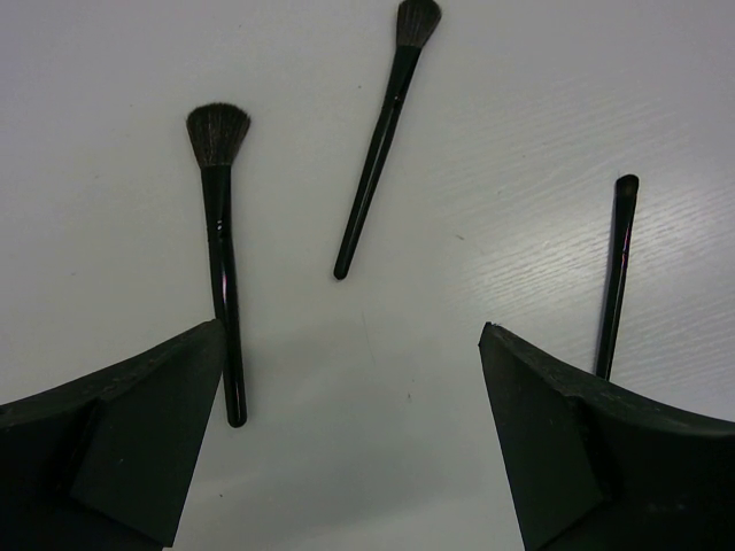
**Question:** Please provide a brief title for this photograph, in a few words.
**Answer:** Cosmetic Brushes on a Tabletop

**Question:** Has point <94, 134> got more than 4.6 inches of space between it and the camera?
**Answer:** Yep.

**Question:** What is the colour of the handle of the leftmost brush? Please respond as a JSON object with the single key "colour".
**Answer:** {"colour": "black"}

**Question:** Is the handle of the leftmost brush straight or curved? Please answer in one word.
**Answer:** Straight

